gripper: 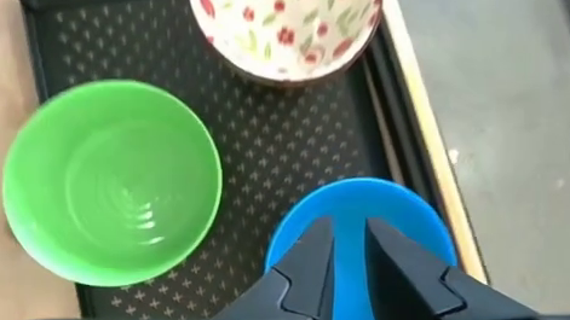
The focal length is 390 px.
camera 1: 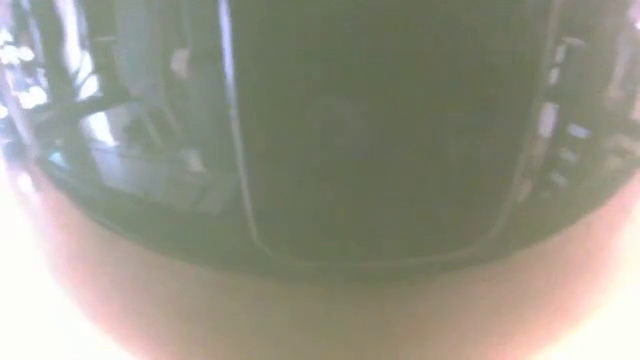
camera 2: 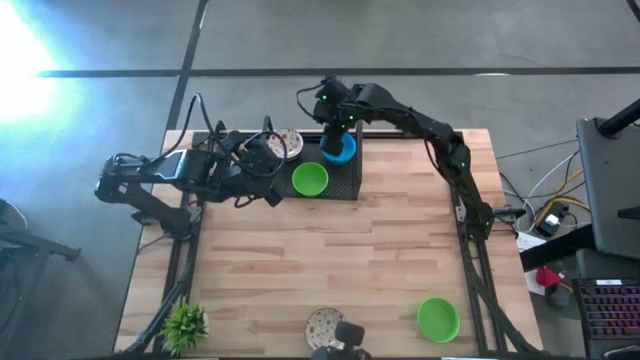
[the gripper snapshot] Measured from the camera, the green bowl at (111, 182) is 28.1 centimetres away.
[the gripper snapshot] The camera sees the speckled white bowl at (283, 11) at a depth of 28.9 centimetres.
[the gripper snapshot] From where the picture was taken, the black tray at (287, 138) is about 30.2 centimetres away.
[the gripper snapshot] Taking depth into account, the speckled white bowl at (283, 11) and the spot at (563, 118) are 132.4 centimetres apart.
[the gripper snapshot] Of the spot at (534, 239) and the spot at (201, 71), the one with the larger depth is the spot at (534, 239).
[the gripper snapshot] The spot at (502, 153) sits 119.2 centimetres from the camera.
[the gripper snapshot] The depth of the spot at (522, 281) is 113.6 centimetres.
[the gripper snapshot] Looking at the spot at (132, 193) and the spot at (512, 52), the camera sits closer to the spot at (132, 193).
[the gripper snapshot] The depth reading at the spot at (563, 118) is 123.4 centimetres.
